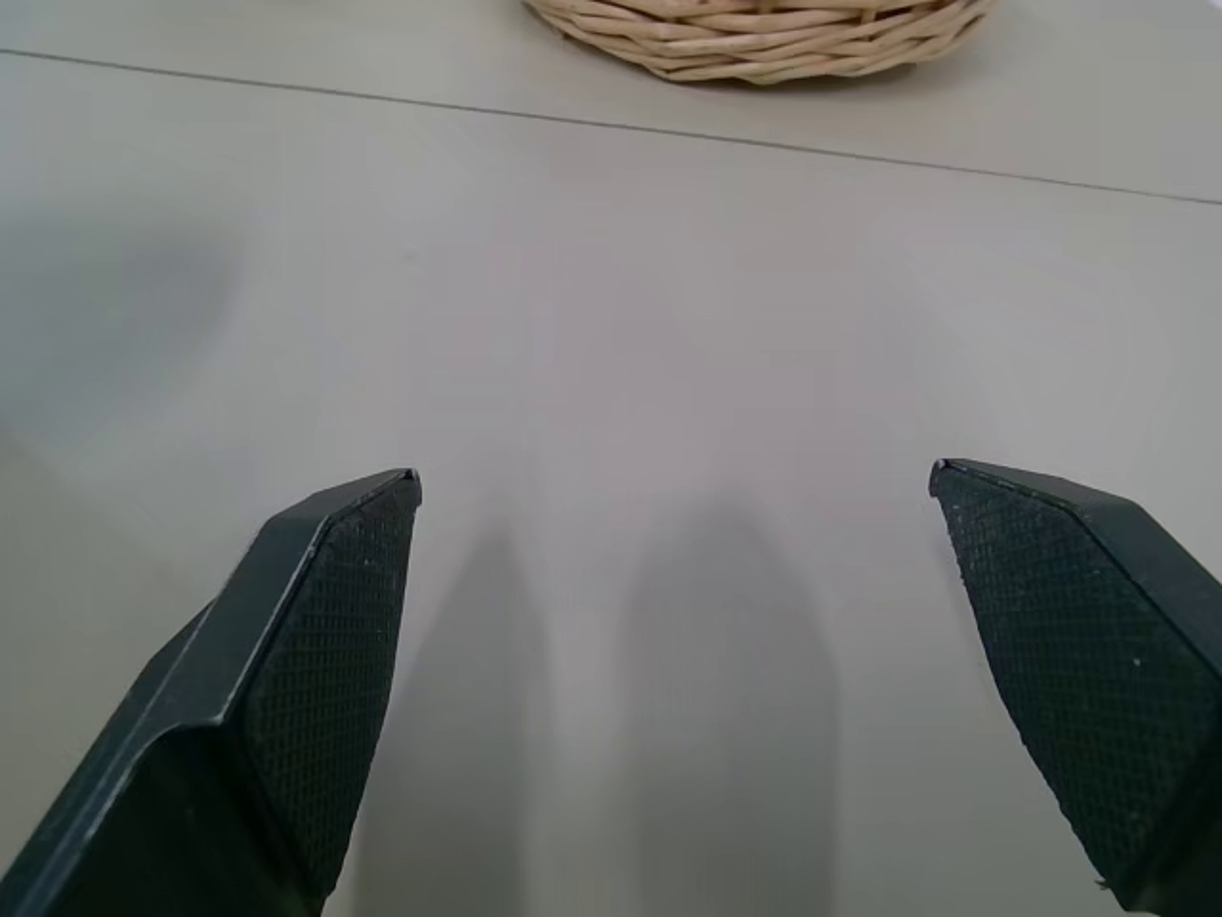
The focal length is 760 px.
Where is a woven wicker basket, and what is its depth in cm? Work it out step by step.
Location: (758, 33)
Opposite edges: (581, 42), (961, 42)
Size in pixels = 961 − 581 = 380 px
Actual size ≈ 12.5 cm
Distance from the camera = focal length × actual size / size in pixels = 760 × 12.5 / 380 = 25.0 cm
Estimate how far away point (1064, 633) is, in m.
0.073
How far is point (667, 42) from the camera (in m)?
0.239
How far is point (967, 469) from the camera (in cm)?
9.4
